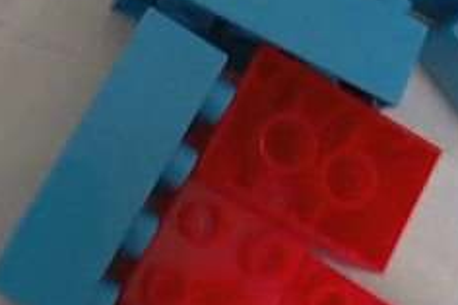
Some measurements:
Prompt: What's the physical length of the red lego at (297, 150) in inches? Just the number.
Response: 1.9

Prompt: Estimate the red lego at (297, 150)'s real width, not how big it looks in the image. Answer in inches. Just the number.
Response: 1.2

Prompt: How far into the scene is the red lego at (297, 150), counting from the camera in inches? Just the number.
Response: 6.5

